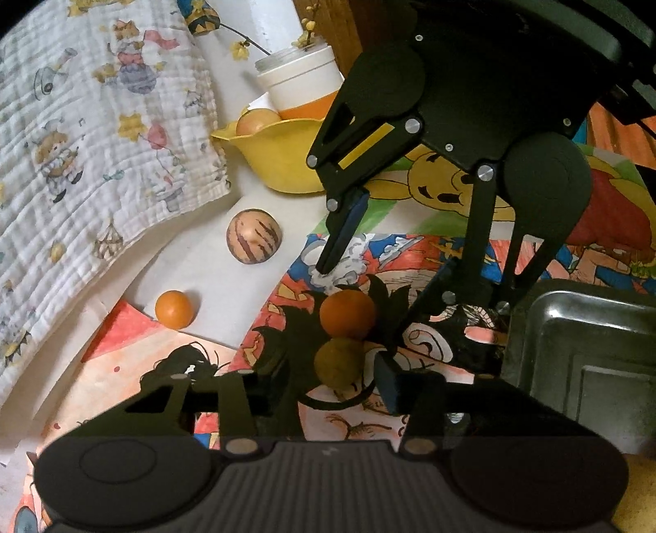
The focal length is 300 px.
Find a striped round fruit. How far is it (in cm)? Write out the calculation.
Location: (254, 237)
Edge pixels: (232, 255), (272, 218)
Apparent size = sqrt((272 - 232)^2 + (255 - 218)^2) = 54 px
True size ≈ 4.9 cm
Depth = focal length * true size / apparent size = 300 * 4.9 / 54 = 27.2 cm
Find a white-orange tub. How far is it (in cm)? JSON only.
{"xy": [303, 88], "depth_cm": 25.2}
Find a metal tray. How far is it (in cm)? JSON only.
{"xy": [581, 369], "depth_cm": 12.5}
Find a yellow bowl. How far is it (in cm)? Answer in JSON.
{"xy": [279, 151], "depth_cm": 26.6}
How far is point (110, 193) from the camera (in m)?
0.203
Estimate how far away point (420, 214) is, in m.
0.261
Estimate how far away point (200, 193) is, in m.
0.291
